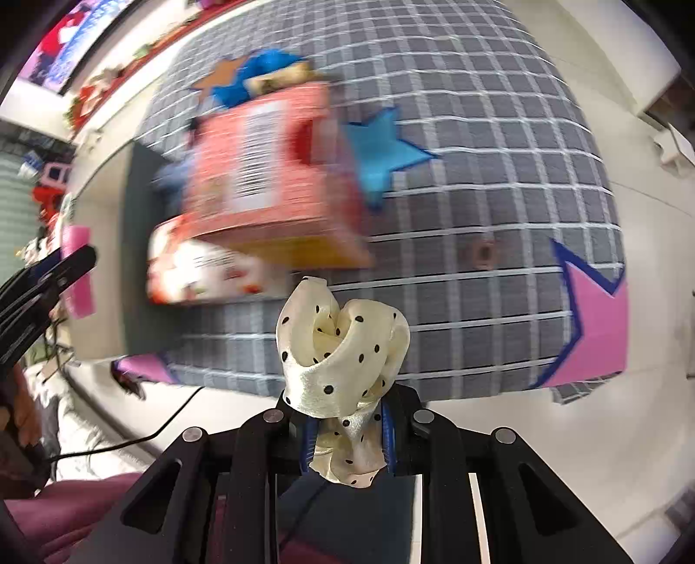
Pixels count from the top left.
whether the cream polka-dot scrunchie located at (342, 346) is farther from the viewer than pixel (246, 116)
no
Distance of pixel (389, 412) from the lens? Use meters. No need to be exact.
It's about 0.08m away.
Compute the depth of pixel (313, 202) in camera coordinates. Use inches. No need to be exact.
Roughly 4in from the viewpoint.
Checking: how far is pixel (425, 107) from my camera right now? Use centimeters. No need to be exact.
That's 23cm.
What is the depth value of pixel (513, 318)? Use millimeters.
Roughly 213mm from the viewpoint.
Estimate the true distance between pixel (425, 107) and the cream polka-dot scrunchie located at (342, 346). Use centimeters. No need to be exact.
Best guess: 28cm.
